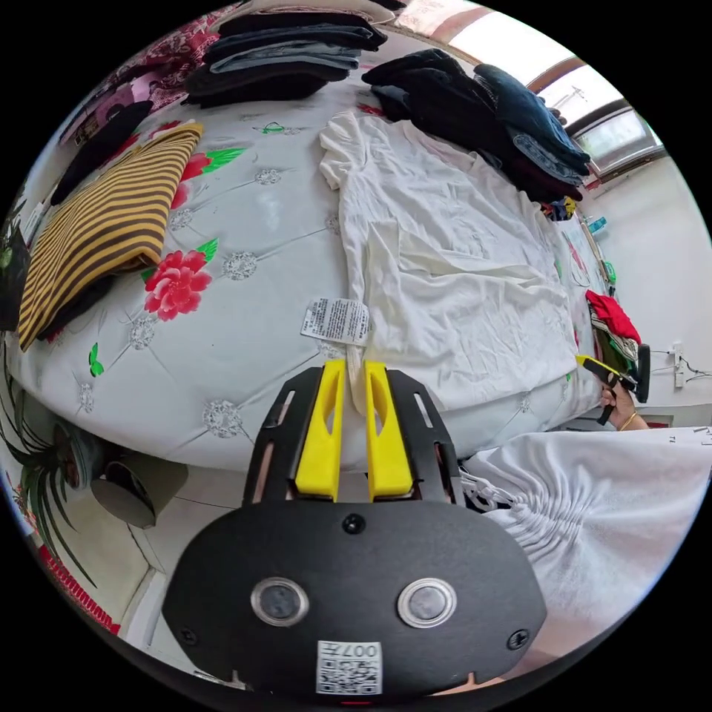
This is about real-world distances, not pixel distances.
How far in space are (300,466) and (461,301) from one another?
287mm

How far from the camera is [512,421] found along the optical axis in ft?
0.914

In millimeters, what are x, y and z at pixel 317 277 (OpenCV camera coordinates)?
(-43, -91, 214)

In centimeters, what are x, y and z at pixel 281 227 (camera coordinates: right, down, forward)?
(-9.0, -15.9, 20.9)

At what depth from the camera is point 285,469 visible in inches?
2.50

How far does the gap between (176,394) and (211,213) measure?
0.219 m

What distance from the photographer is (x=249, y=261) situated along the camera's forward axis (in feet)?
0.640

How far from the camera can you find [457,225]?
286 millimetres

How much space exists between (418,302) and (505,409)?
218 mm

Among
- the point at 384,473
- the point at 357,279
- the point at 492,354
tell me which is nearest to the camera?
the point at 384,473

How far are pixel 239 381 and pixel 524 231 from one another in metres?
0.663

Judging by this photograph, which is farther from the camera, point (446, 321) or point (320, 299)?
point (446, 321)

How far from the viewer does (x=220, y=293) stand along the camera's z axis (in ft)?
0.600

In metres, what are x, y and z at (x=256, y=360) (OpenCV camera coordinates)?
(-0.096, -0.001, 0.185)

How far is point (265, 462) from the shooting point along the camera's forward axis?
6.6 centimetres

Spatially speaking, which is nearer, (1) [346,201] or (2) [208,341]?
(2) [208,341]

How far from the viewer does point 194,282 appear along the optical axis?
6.89 inches

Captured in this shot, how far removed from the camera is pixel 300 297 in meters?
0.206

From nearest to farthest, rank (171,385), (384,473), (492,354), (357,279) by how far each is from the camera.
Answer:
(384,473)
(171,385)
(357,279)
(492,354)

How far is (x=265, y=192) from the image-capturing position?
8.05 inches

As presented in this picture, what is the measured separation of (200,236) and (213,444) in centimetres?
23.4

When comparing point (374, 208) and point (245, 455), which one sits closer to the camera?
point (245, 455)
